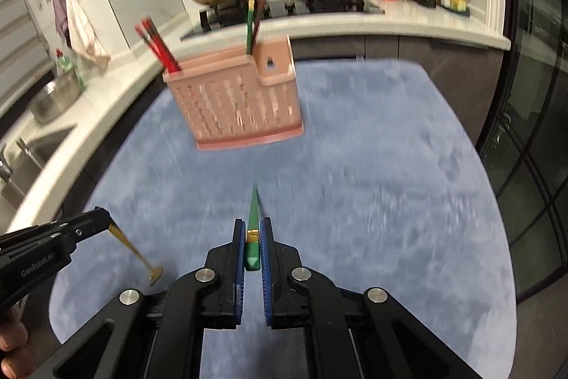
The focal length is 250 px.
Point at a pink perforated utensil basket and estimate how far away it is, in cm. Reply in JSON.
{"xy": [235, 98], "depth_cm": 33.6}
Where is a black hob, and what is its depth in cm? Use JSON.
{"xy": [330, 0], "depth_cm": 76.1}
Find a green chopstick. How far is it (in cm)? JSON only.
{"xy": [251, 12], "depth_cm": 29.2}
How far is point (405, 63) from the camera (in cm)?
47.2
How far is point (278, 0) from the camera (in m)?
0.995
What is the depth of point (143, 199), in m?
0.374
